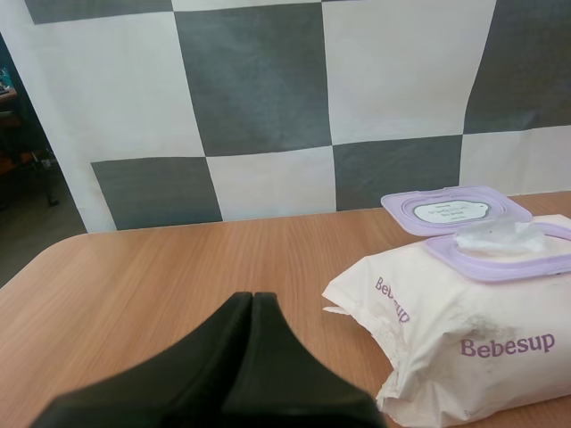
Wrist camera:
Range to the spot at pixel (434, 116)?
approximately 40.2 cm
Give me the range from the camera to the white wipe at pixel (496, 236).
approximately 22.6 cm
Please estimate how far the spot at pixel (180, 264) lies from the white wipe at pixel (496, 236).
approximately 30.7 cm
I'd like the distance from the camera to the spot at pixel (133, 116).
approximately 40.8 cm
Check if the spot at pixel (5, 113) is closer to camera than the spot at pixel (252, 242). Answer yes or no.
no
what is distance of the spot at pixel (180, 264) to the camera
approximately 38.6 cm
